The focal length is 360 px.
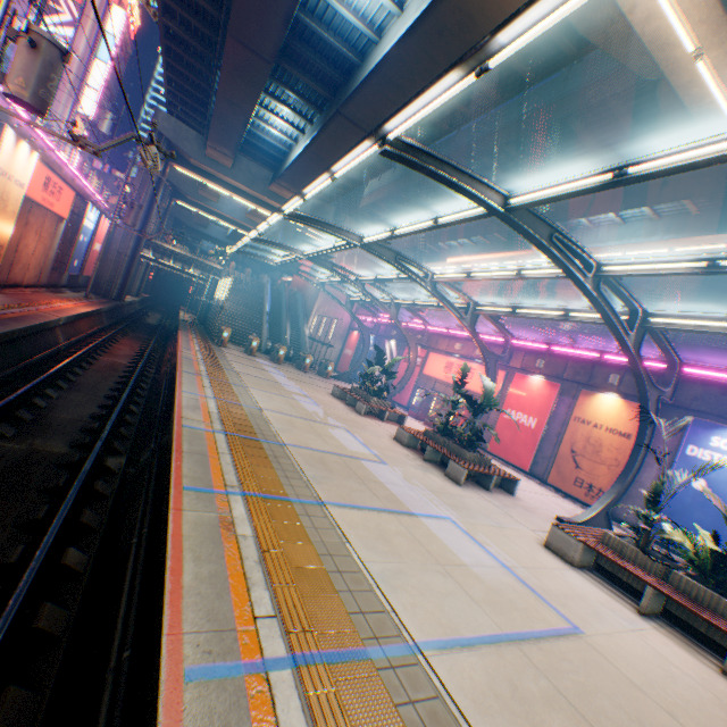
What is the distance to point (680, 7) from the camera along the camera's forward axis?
26.4 ft

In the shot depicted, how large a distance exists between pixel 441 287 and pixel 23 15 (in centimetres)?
5506

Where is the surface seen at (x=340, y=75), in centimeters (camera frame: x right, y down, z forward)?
(-115, -1422, 1795)

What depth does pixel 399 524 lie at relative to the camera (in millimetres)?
6852

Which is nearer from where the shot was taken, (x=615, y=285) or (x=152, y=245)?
(x=615, y=285)

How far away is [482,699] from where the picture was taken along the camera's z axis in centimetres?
357

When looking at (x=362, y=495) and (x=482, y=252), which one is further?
(x=482, y=252)

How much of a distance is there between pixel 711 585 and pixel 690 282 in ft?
113

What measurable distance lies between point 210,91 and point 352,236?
18.0 m

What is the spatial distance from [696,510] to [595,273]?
338 inches

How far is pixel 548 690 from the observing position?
400cm

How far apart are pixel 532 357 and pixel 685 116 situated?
10.3 metres

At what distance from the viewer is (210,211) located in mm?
44656

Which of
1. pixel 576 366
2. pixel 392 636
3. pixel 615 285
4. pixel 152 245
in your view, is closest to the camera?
pixel 392 636

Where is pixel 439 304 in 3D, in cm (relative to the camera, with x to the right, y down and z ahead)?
(398, -309, 1917)

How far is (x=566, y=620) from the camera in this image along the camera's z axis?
557 cm

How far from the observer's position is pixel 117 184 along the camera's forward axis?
6650cm

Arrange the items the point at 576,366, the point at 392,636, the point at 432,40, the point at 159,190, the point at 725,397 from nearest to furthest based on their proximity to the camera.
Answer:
the point at 392,636 → the point at 725,397 → the point at 432,40 → the point at 576,366 → the point at 159,190

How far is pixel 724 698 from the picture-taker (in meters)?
5.05

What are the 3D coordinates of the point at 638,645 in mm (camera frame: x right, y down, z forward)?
(4254, 4359, 5613)

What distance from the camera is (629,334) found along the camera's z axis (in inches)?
422

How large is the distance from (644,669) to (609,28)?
14.2 m

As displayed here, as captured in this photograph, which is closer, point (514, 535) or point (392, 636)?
point (392, 636)
